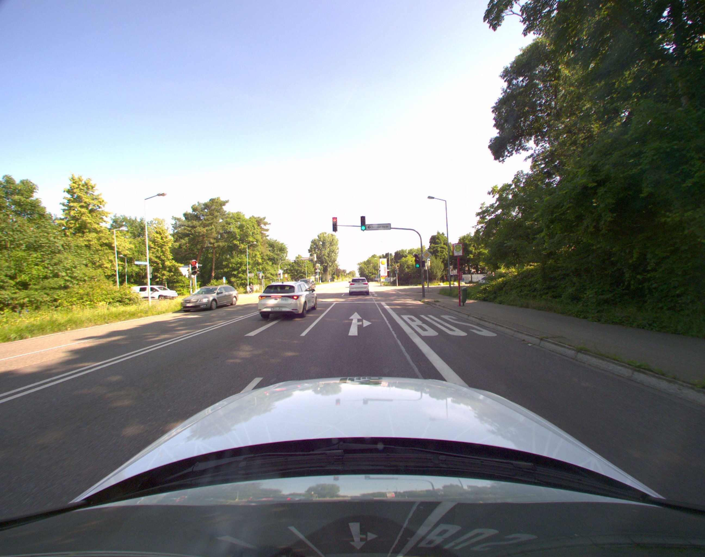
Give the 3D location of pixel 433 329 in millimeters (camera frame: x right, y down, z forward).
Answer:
(2263, 1531, 7822)

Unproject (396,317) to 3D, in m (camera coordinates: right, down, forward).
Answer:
(1.53, 1.55, 10.28)

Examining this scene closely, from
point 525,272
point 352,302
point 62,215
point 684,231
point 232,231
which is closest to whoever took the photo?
point 684,231

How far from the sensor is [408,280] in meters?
48.6

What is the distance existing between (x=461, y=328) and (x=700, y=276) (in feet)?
18.2

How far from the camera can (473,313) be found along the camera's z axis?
9895mm

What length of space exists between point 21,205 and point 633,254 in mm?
39451

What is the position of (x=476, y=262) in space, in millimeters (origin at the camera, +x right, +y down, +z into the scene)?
(20741, -2547, 45825)

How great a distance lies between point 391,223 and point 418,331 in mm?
14580

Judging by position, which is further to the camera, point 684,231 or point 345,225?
point 345,225

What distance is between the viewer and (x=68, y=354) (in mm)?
5881

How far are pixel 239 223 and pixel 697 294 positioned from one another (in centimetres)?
5090

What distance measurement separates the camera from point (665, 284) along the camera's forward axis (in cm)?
680

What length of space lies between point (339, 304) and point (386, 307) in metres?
3.13

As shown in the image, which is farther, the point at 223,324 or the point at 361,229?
the point at 361,229

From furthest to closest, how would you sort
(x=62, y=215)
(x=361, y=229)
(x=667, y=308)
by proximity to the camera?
(x=62, y=215)
(x=361, y=229)
(x=667, y=308)

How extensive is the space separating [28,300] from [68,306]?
2.80 metres

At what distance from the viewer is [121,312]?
12.6m

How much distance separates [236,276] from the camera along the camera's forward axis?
155 ft

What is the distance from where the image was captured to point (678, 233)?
20.0 ft

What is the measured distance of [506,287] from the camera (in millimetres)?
14208

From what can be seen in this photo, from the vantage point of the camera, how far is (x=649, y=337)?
5794 mm

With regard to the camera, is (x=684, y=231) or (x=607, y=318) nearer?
(x=684, y=231)
